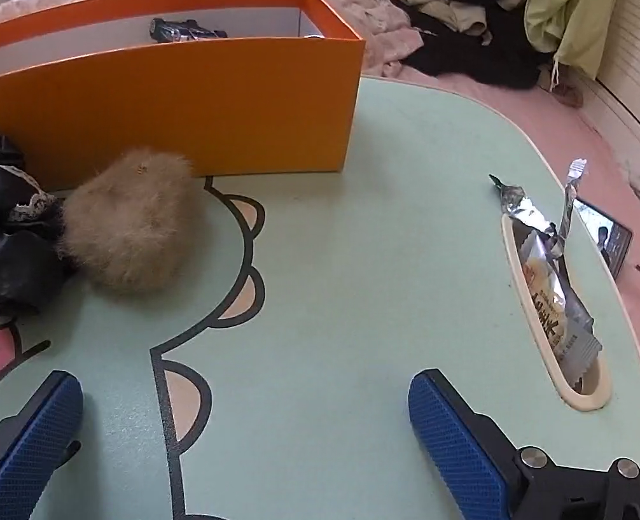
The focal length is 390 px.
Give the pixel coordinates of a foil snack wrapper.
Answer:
(551, 288)

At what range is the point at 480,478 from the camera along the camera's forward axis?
7.6cm

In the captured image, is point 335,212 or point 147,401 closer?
point 147,401

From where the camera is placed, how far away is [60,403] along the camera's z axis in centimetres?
8.6

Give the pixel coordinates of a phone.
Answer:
(611,237)

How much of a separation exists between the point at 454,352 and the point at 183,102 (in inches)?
6.09

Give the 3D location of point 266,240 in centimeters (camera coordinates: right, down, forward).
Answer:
(-2.4, -0.9, 17.4)

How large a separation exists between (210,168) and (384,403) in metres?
0.138

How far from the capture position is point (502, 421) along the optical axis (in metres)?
0.131

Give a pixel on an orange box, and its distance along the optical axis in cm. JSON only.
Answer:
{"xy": [131, 109], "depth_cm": 15.0}

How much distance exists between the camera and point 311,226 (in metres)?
0.182

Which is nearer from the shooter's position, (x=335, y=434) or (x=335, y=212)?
(x=335, y=434)

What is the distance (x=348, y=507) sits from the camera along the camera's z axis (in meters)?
0.108

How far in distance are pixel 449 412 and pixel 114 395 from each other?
111 mm

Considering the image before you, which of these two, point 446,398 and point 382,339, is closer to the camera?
point 446,398

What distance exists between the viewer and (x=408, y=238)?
184 millimetres

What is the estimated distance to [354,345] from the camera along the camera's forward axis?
0.146 m

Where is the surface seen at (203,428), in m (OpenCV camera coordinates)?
(-0.037, 0.057, 0.119)

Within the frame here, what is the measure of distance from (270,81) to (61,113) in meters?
0.096

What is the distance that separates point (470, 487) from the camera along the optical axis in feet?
0.262

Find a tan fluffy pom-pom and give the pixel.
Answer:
[135,227]
